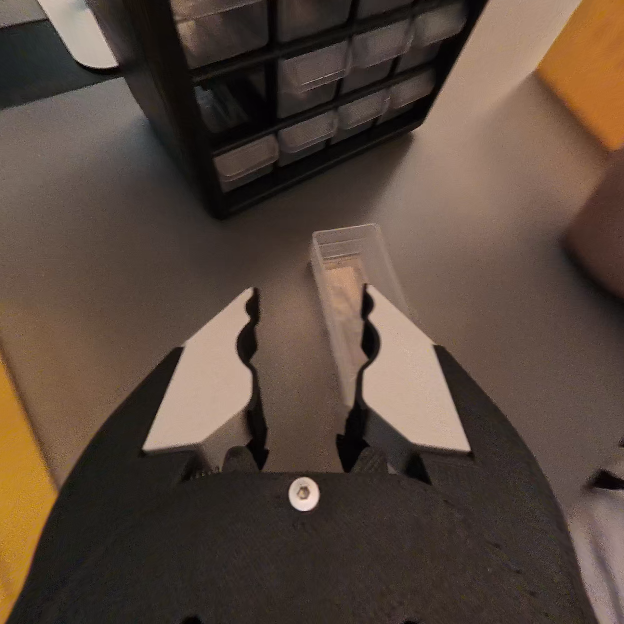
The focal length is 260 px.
The camera is separated from pixel (x=334, y=506) by 4.8cm.
Of pixel (x=474, y=59) and pixel (x=164, y=476), nearest the camera position is pixel (x=164, y=476).
Measured from the camera, pixel (x=262, y=160) is 21.0cm away.
